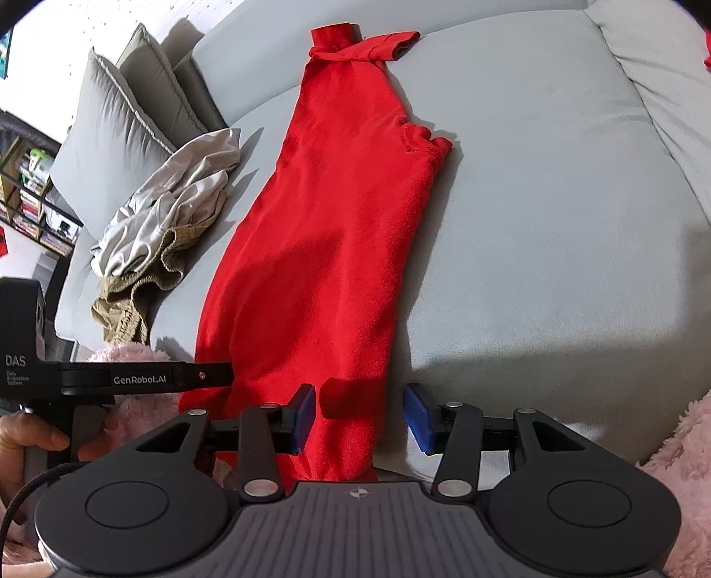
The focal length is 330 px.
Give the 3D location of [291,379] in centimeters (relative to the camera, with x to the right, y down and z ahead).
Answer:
(-4.2, 4.1, 19.6)

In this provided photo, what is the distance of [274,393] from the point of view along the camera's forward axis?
0.198 m

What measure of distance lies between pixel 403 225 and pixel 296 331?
9.4cm

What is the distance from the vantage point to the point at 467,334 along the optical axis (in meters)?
0.164

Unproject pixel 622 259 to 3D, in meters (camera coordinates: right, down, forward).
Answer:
(0.142, -0.028, 0.136)

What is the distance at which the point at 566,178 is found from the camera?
0.175 metres

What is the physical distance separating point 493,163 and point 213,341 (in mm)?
256

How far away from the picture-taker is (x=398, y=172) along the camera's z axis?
221 mm

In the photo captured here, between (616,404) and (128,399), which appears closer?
(616,404)

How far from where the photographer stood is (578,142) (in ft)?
0.600

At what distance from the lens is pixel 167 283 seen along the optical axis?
1.174 ft

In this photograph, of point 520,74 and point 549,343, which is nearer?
point 549,343

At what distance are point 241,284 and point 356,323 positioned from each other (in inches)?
5.08

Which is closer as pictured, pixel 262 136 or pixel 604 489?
pixel 604 489

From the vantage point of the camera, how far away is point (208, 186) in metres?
0.390

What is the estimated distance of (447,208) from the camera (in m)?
0.208

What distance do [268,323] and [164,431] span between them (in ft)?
0.503

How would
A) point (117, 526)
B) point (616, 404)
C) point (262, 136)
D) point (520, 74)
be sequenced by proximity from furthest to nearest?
point (262, 136) → point (520, 74) → point (616, 404) → point (117, 526)

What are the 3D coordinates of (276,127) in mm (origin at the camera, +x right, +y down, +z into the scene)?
(-141, -311, 484)

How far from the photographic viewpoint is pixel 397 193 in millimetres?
208

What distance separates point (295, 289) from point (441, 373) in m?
0.115

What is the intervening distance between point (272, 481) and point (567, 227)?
0.624 feet

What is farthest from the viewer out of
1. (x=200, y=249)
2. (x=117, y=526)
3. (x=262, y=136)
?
(x=262, y=136)
